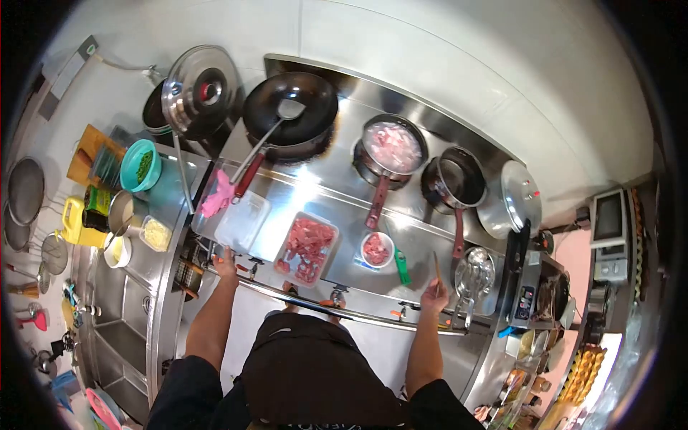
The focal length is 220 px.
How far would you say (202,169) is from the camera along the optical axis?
0.67m

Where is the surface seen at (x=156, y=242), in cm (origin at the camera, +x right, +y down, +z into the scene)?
(-65.3, 7.1, 58.7)

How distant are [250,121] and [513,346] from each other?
1.52 metres

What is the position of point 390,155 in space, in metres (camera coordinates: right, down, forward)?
(0.174, -0.226, 0.695)

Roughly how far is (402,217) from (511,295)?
69.8cm

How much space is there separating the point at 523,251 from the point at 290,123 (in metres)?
1.01

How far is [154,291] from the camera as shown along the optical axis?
22.59 inches

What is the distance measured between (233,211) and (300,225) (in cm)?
25.5

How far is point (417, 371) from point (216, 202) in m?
0.80

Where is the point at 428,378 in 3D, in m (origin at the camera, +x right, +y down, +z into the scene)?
(0.204, 0.350, 0.373)

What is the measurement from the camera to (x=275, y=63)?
0.69m

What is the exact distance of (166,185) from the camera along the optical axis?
66.6 cm

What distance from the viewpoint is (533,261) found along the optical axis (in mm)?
708

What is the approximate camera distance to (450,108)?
72.2cm

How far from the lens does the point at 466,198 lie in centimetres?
78.0

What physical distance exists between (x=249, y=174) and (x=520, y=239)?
0.92m

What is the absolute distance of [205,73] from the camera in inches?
22.39

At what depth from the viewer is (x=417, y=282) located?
0.77 m
